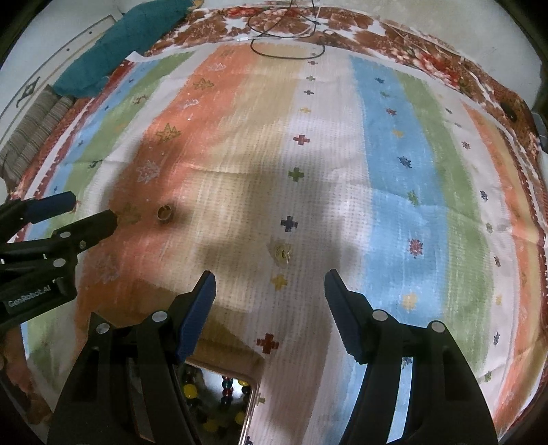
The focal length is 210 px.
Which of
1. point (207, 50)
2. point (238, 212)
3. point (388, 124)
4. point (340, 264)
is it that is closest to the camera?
point (340, 264)

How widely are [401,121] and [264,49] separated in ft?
1.097

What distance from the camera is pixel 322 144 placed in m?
0.240

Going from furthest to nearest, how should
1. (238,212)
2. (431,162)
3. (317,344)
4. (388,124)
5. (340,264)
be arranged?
(388,124), (431,162), (238,212), (340,264), (317,344)

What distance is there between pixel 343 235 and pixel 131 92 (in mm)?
520

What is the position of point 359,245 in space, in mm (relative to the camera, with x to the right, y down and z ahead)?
(83, 20, 190)

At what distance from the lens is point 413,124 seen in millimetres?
262

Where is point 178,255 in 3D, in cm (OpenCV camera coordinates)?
(-9.4, 3.2, 19.3)

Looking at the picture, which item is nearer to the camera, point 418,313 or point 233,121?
point 418,313

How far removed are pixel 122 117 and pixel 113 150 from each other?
0.317ft

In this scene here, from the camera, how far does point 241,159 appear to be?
23.6 cm

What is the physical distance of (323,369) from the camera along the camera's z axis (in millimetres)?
148

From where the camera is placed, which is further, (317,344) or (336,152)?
(336,152)

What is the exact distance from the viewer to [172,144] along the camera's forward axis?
24.9 cm

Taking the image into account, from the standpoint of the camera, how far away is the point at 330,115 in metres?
0.261

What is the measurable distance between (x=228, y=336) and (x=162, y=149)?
0.800 ft

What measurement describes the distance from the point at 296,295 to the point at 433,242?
16.6 cm

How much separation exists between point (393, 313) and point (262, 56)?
1.599 feet

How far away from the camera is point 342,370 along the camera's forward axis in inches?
5.77

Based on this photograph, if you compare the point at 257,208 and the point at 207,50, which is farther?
the point at 207,50

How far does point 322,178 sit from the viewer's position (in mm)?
220

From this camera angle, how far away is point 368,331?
6.9 cm

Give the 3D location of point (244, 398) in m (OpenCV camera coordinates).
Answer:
(-0.026, 0.156, 0.139)
